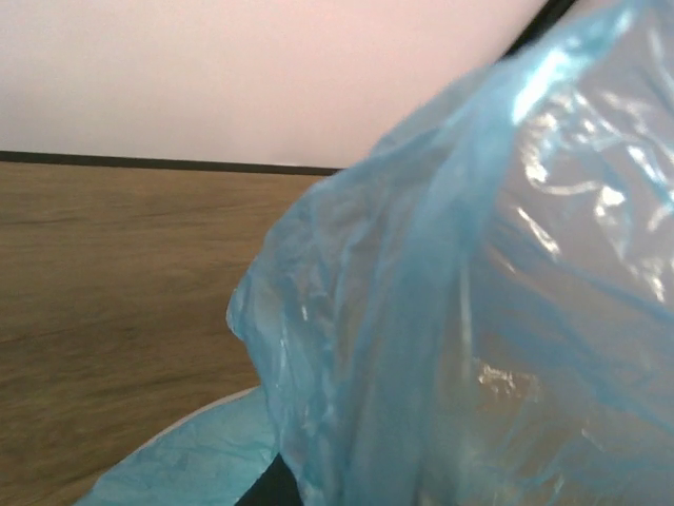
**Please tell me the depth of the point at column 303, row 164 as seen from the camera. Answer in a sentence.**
The point at column 303, row 164 has a depth from the camera of 757 millimetres.

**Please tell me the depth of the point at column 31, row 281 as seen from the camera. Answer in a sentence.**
The point at column 31, row 281 has a depth from the camera of 407 millimetres.

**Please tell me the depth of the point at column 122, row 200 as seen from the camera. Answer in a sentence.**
The point at column 122, row 200 has a depth from the camera of 513 millimetres.

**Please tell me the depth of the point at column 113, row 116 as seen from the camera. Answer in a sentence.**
The point at column 113, row 116 has a depth from the camera of 517 millimetres.

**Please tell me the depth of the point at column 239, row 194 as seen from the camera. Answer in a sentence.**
The point at column 239, row 194 has a depth from the camera of 617 millimetres.

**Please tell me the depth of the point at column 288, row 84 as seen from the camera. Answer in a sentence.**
The point at column 288, row 84 has a depth from the camera of 594 millimetres.

